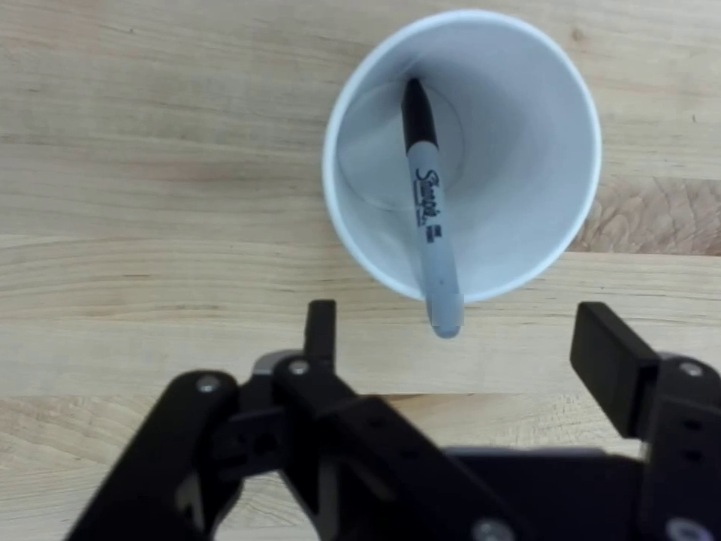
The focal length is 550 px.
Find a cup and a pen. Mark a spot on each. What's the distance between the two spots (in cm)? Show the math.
Cup: at (526, 159), depth ≈ 21.0 cm
Pen: at (431, 209), depth ≈ 19.0 cm
Gap across the image ≈ 4.4 cm
Depth gap = 21.0 - 19.0 = 2.0 cm
Total distance = sqrt(gap across the image^2 + depth gap^2) = sqrt(4.4^2 + 2.0^2) = 4.8 cm
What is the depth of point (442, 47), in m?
0.189
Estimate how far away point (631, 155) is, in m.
0.290
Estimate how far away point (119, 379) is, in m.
0.287
